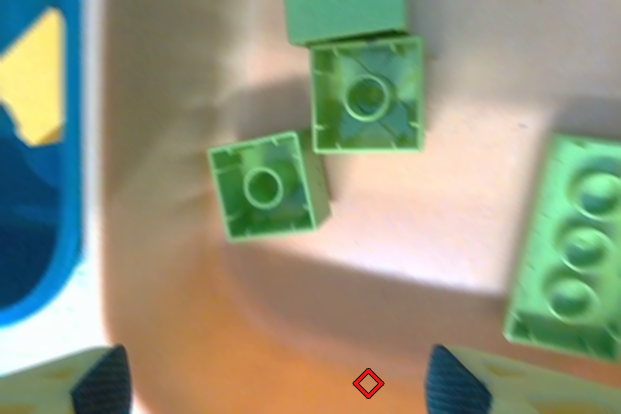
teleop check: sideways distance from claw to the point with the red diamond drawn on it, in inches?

right by 1.3

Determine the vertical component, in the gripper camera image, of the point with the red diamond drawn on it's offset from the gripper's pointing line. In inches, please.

down by 2.5

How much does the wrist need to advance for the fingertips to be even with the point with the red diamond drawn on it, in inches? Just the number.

2.1

